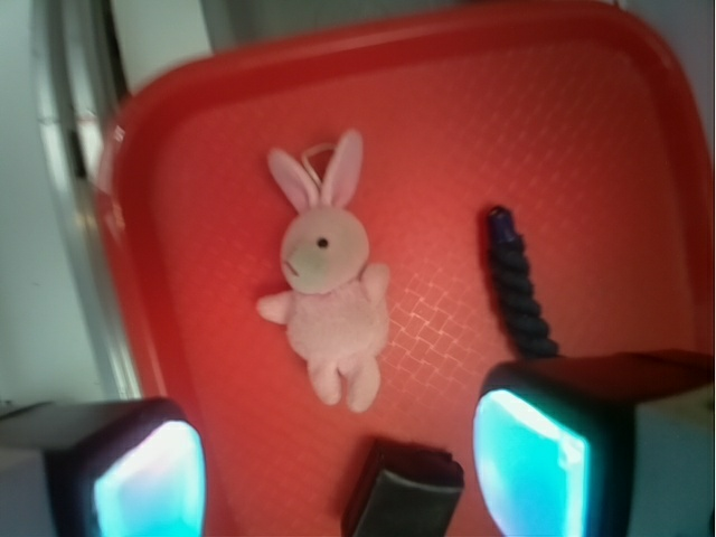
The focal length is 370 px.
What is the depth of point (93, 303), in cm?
15.3
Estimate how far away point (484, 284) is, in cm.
16.7
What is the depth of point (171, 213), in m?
0.16
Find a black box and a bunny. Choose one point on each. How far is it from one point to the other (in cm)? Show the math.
Black box: at (405, 492), depth: about 14.8 cm
Bunny: at (331, 290), depth: about 13.7 cm
Gap in the image plane: about 8.9 cm
Depth gap = 14.8 - 13.7 = 1.1 cm
Straight-line distance = sqrt(gap in the image plane^2 + depth gap^2) = sqrt(8.9^2 + 1.1^2) = 9.0 cm
